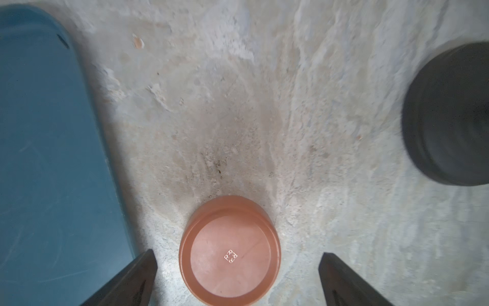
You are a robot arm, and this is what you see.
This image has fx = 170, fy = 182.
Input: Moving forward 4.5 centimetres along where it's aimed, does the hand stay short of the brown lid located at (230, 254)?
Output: no
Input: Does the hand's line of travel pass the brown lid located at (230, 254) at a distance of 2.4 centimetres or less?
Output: no
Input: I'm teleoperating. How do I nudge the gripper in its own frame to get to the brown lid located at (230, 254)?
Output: left 0.6 centimetres; down 3.7 centimetres; forward 3.1 centimetres
